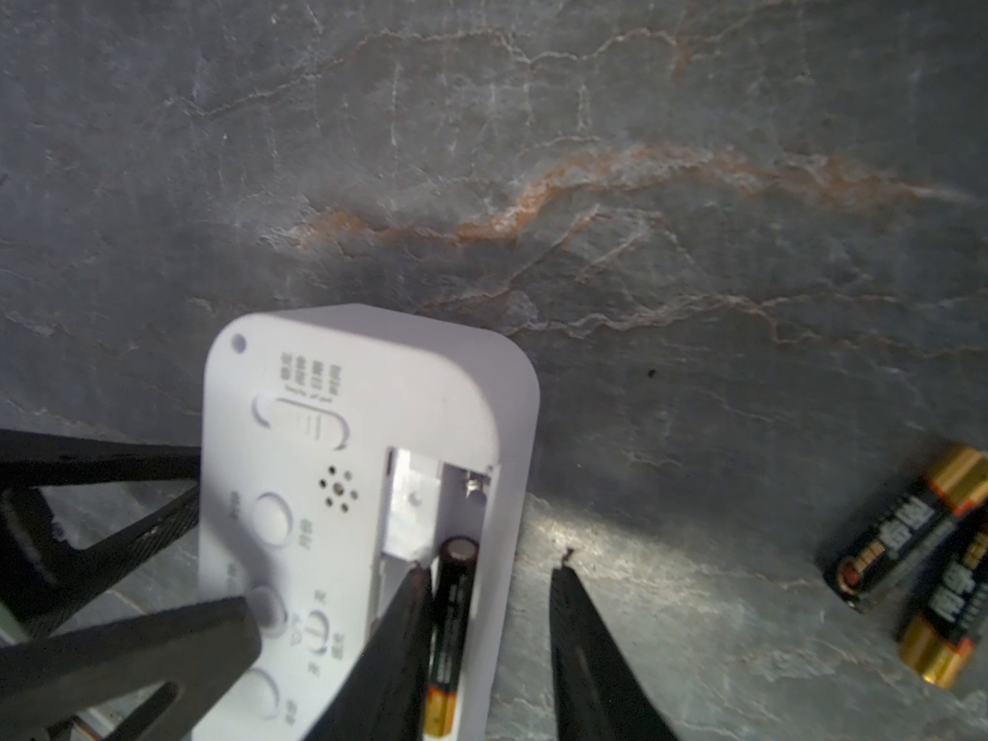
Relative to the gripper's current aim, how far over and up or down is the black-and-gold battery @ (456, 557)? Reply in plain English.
Roughly 0.3 inches to the left and 0.4 inches up.
